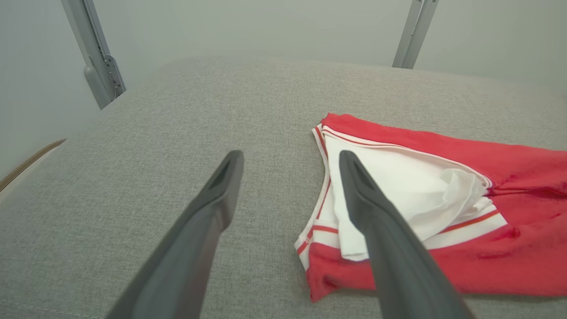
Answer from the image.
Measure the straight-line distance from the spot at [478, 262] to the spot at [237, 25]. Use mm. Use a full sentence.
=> A string stretched from the spot at [478, 262] to the spot at [237, 25] would measure 789 mm.
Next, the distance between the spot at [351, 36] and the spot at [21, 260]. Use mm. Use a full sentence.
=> The straight-line distance between the spot at [351, 36] and the spot at [21, 260] is 828 mm.
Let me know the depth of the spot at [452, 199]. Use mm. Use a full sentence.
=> Measured from the camera, the spot at [452, 199] is 167 mm away.
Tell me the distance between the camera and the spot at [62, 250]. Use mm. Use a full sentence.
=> The z-distance from the camera to the spot at [62, 250] is 181 mm.
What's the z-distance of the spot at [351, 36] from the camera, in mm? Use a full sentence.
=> The estimated depth of the spot at [351, 36] from the camera is 723 mm.
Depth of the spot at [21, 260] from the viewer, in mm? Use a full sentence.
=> Judging by eye, the spot at [21, 260] is 175 mm from the camera.
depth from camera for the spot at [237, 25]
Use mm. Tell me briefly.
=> The camera depth at the spot at [237, 25] is 719 mm.
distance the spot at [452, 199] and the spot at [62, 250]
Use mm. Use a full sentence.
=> Measured point to point, the spot at [452, 199] and the spot at [62, 250] are 293 mm apart.
